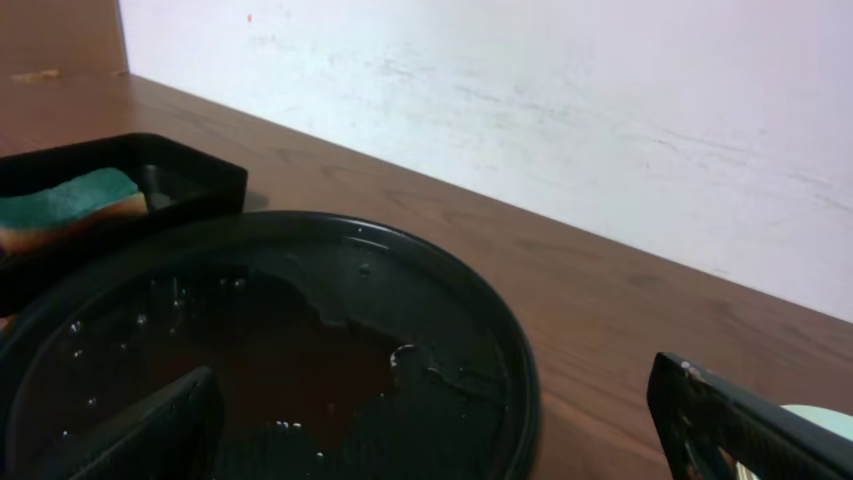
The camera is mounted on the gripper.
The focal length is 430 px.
Operator: Which direction and how far sideways to align the fingertips with the sponge at (x=48, y=215)? Use m. Reply in plain English.
Robot: Something like 0.328m left.
Operator: How far in front of the tool tip does the sponge at (x=48, y=215) sit along the tool axis, ignoring sideways offset? Use m. Reply in plain English.
Robot: Around 0.274m to go.
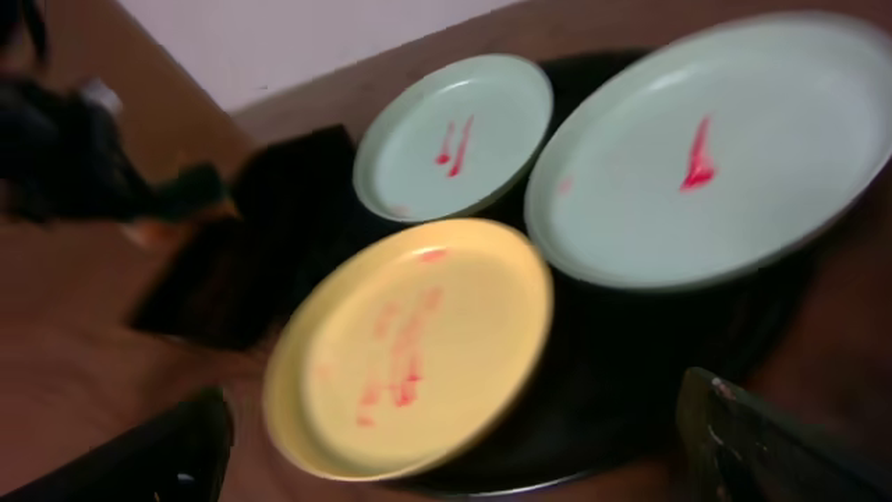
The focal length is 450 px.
Operator: Which direction and how far sideways to align the fingertips with the yellow plate at (x=404, y=360)? Use m. Reply in plain English.
Robot: Something like 0.024m left.
Operator: How far in front of the tool tip does the yellow plate at (x=404, y=360) sit along the tool axis, ignoring sideways offset? Use m. Reply in plain English.
Robot: Around 0.157m to go.
